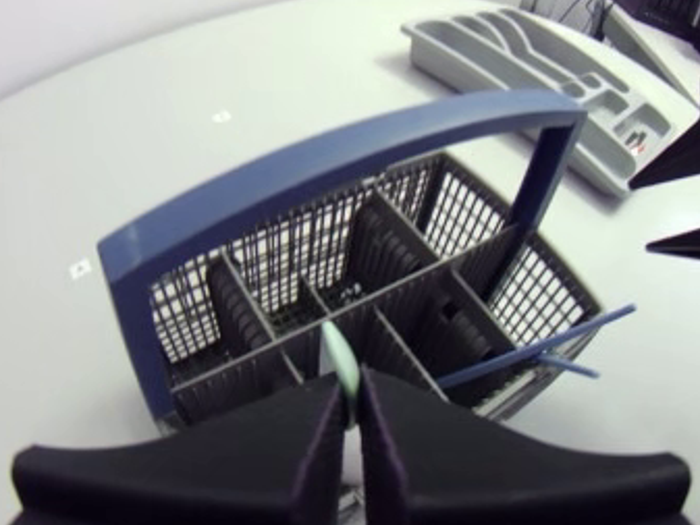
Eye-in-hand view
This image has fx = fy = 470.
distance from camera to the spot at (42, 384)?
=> 283 millimeters
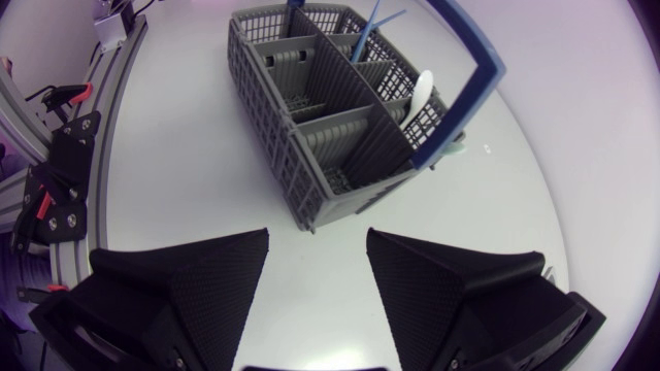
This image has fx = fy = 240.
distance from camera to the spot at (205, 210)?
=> 220 millimeters
